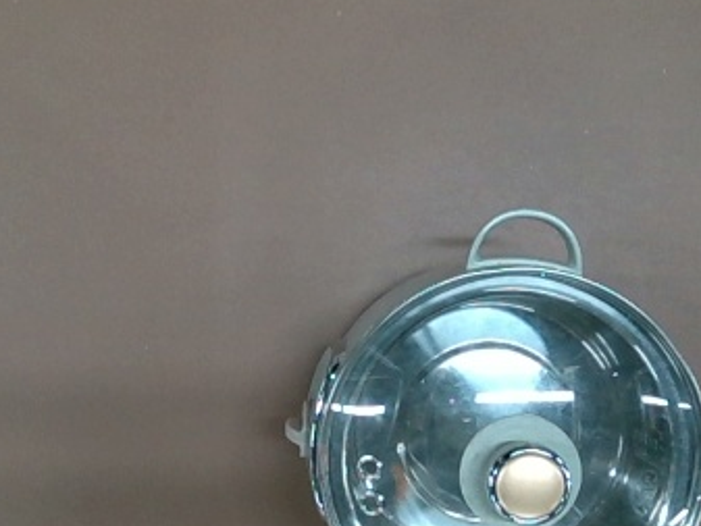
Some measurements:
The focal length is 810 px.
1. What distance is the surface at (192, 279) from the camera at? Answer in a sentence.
The depth is 623 mm.
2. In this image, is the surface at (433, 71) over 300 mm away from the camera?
Yep
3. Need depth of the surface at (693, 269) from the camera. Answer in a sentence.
The surface at (693, 269) sits about 618 mm away.
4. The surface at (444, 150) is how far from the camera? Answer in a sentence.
I'd say 623 mm.
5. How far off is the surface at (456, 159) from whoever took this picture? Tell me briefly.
622 mm from the camera.
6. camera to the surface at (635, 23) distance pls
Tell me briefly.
Somewhere near 623 mm.
